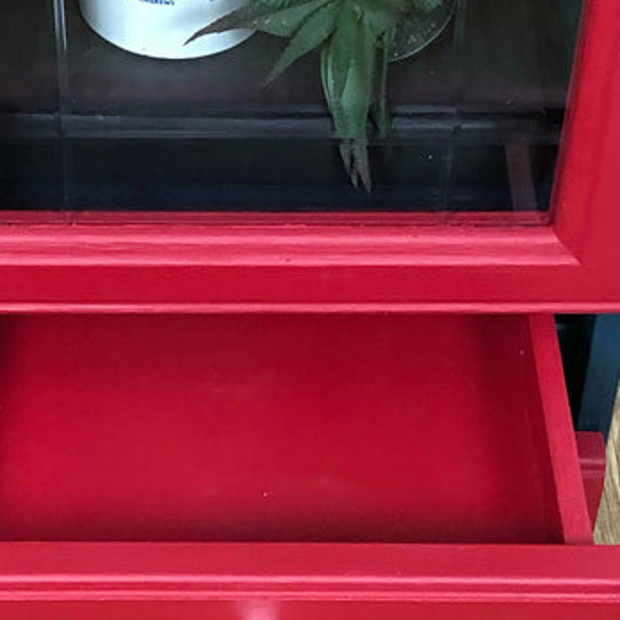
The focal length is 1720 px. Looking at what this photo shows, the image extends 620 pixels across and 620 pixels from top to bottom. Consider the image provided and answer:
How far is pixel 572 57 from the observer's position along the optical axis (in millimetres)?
737

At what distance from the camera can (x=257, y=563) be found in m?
0.75

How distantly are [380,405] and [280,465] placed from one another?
0.07m

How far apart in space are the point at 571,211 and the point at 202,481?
9.4 inches

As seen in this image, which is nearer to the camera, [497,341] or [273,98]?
[273,98]

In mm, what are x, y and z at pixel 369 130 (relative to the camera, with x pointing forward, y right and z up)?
(787, 27, 81)

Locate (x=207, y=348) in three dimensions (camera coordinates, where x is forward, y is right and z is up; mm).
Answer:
(939, -56, -21)

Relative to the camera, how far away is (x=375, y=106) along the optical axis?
0.78m

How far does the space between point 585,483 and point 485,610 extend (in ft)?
0.63

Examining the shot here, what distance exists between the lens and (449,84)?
78 cm

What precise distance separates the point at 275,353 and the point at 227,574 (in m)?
0.21

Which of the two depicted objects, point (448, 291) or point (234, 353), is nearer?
point (448, 291)

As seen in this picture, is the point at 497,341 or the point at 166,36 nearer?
the point at 166,36

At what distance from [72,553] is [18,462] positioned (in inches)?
5.1

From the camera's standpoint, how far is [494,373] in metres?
0.93

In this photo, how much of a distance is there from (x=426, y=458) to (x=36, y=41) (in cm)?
29

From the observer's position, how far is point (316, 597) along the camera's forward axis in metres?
0.75

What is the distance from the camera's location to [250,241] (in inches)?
30.4

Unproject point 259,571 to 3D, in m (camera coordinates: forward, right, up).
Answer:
(0.75, -0.02, -0.11)

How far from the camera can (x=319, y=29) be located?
761mm

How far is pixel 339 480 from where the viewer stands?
876mm
